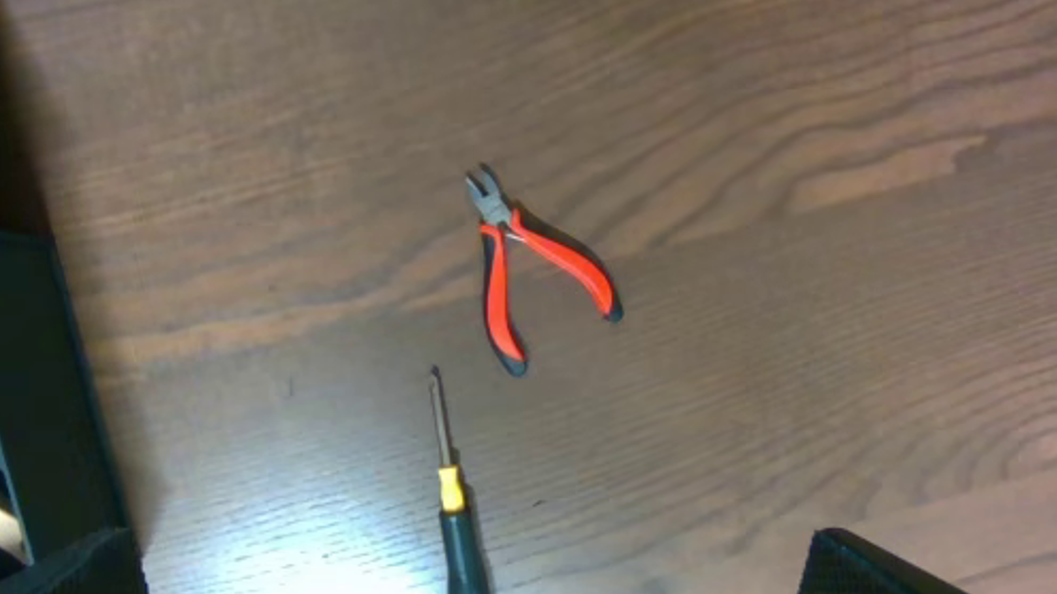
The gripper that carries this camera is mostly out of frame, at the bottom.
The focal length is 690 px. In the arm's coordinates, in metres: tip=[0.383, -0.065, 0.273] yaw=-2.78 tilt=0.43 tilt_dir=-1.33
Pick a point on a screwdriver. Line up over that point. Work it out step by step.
Screwdriver: at (469, 588)
Spot straight below the gripper: (440, 397)
Error right in the image ~ 0.016 m
Error up in the image ~ -0.102 m
Image right, in the arm's axes = (cos(yaw), sin(yaw)) = (cos(-2.78), sin(-2.78)) = (-0.935, -0.354)
Image up, in the arm's axes = (-sin(yaw), cos(yaw)) = (0.354, -0.935)
Move = error right * image right + error up * image up = 0.016 * (-0.935, -0.354) + (-0.102) * (0.354, -0.935) = (-0.051, 0.090) m
New position = tip + move = (0.383, -0.065) + (-0.051, 0.090) = (0.332, 0.025) m
Distance to move = sqrt((-0.051)**2 + 0.090**2) = 0.103 m
Lined up before the move (within 0.02 m)? 0.103 >= 0.02, so no
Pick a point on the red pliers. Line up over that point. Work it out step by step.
Red pliers: at (508, 222)
Spot straight below the gripper: (440, 397)
Error right in the image ~ 0.035 m
Error up in the image ~ 0.094 m
Image right, in the arm's axes = (cos(yaw), sin(yaw)) = (cos(-2.78), sin(-2.78)) = (-0.935, -0.354)
Image up, in the arm's axes = (-sin(yaw), cos(yaw)) = (0.354, -0.935)
Move = error right * image right + error up * image up = 0.035 * (-0.935, -0.354) + 0.094 * (0.354, -0.935) = (0.001, -0.100) m
New position = tip + move = (0.383, -0.065) + (0.001, -0.100) = (0.384, -0.165) m
Distance to move = sqrt(0.001**2 + (-0.100)**2) = 0.100 m
Lined up before the move (within 0.02 m)? 0.100 >= 0.02, so no
